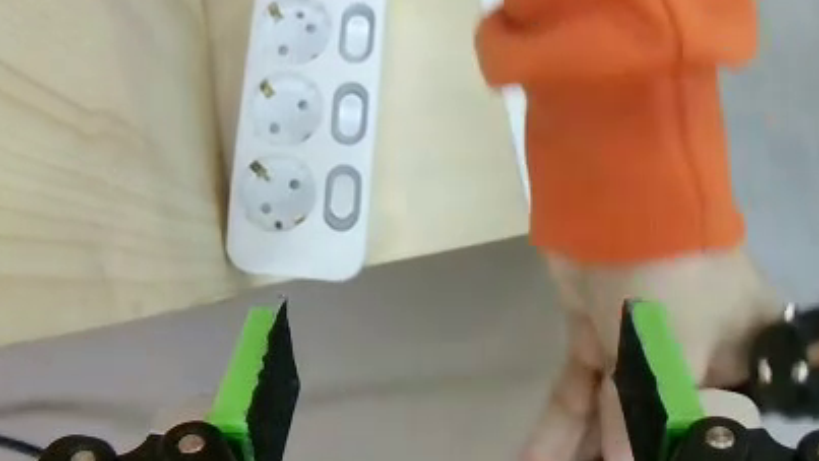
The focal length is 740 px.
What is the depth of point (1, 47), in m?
0.142
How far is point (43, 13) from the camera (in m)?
0.171
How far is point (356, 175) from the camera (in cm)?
36.1
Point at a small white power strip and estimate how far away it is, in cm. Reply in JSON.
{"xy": [309, 90], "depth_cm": 36.6}
